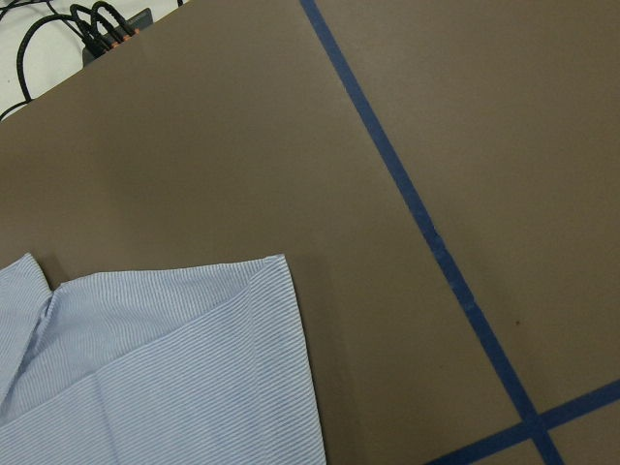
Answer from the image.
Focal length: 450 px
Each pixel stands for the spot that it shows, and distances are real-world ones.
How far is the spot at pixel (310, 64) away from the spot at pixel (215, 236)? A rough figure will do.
150 mm

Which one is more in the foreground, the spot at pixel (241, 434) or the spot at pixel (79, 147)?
The spot at pixel (241, 434)

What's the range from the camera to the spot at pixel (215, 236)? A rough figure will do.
338 mm

